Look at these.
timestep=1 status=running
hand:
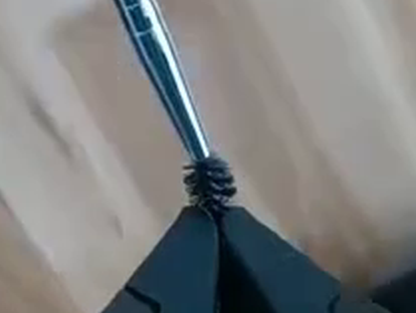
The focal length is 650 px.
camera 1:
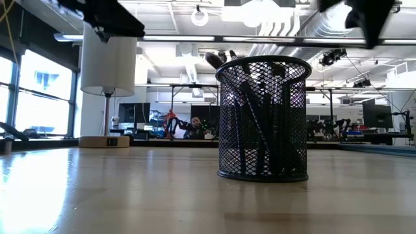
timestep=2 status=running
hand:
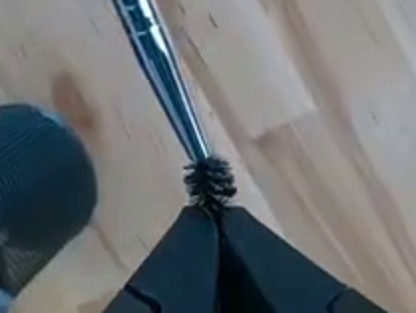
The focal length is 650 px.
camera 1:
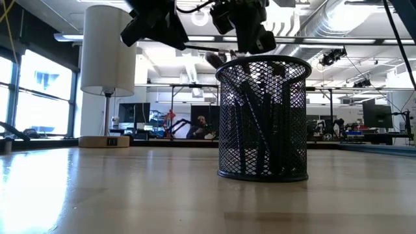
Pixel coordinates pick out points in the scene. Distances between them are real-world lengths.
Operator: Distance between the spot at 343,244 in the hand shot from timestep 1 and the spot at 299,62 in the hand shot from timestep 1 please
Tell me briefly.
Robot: About 0.096 meters apart.
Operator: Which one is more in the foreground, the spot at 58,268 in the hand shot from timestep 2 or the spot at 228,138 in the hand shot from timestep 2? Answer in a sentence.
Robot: That's the spot at 228,138 in the hand shot from timestep 2.
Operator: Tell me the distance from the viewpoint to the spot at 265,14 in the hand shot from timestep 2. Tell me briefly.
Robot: 0.284 meters.
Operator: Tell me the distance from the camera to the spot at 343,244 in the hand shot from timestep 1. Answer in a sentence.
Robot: The camera is 0.328 meters from the spot at 343,244 in the hand shot from timestep 1.
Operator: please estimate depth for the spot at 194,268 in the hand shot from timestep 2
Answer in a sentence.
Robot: It's 0.081 meters away.
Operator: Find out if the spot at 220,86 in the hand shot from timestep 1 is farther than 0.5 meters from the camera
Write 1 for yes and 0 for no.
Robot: 0
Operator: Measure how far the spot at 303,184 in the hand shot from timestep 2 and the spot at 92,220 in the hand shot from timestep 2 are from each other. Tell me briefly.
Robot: Just about 0.115 meters.
